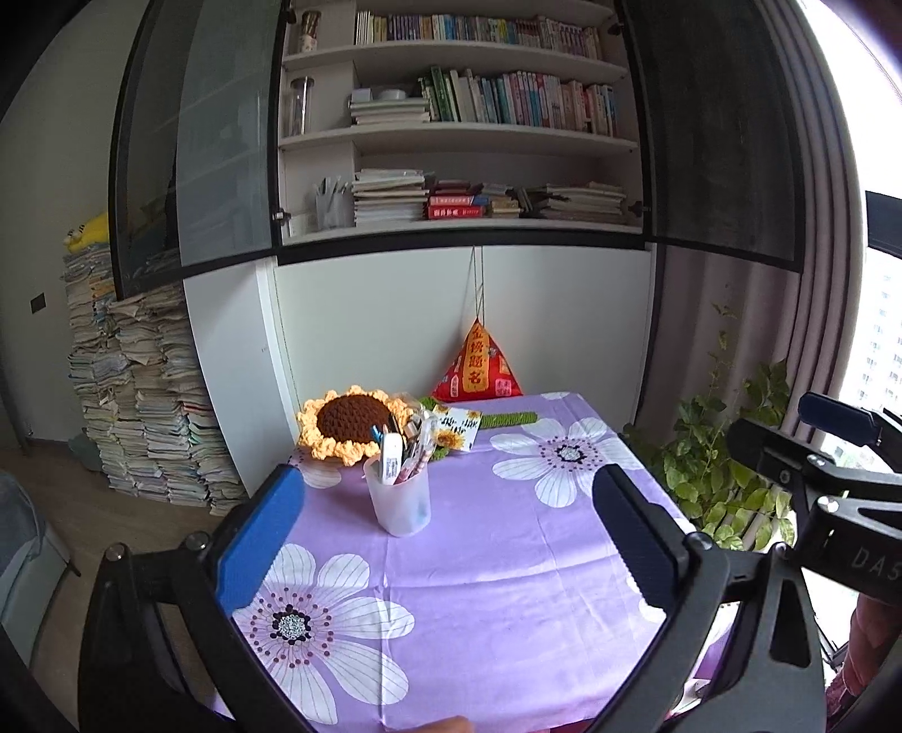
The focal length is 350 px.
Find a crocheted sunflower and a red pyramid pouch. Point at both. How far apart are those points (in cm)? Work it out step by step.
Crocheted sunflower: at (353, 423), depth ≈ 53.6 cm
Red pyramid pouch: at (478, 372), depth ≈ 78.0 cm
Gap in the image plane ≈ 23.1 cm
Depth gap = 78.0 - 53.6 = 24.4 cm
Straight-line distance = √(gap in the image plane² + depth gap²) = √(23.1² + 24.4²) = 33.6 cm
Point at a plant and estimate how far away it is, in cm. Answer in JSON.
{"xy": [716, 480], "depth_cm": 58.7}
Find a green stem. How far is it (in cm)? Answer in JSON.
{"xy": [511, 419], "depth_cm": 63.5}
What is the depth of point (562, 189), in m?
0.882
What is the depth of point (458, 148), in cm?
93.6
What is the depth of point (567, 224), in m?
0.829
